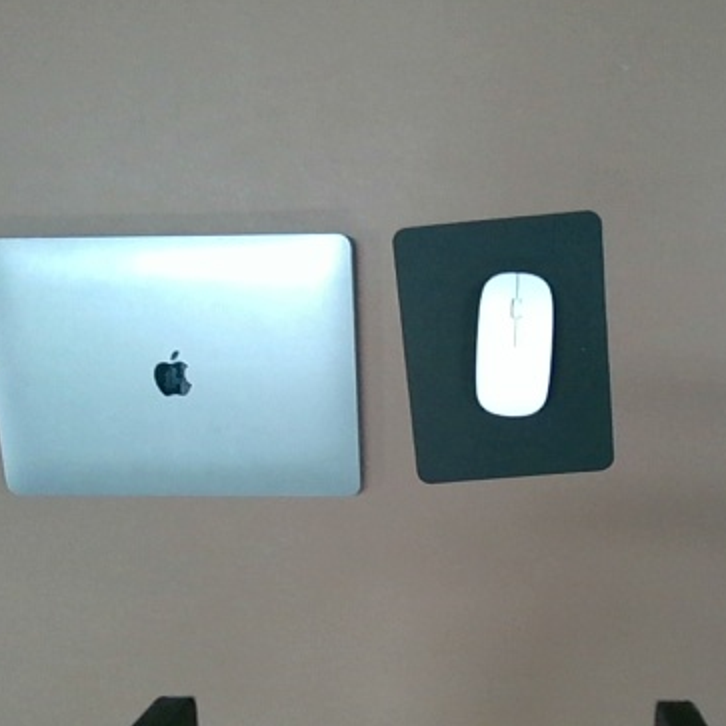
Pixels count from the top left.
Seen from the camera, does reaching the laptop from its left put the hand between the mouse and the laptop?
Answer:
No.
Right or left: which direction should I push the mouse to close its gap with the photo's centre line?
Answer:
Left.
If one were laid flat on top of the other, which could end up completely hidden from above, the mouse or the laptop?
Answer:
The mouse.
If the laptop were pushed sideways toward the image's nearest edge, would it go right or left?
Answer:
Left.
